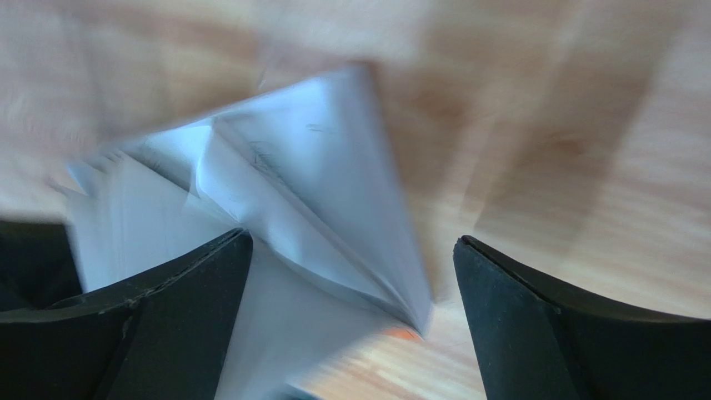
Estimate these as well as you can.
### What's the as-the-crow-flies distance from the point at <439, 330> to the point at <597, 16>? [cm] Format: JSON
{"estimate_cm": 16.1}

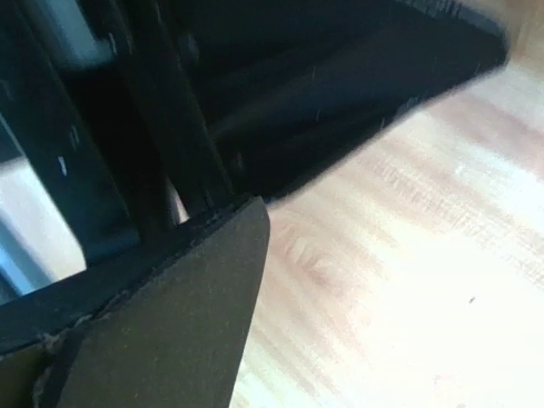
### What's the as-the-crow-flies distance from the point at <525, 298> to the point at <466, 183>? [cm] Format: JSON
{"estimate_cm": 3.6}

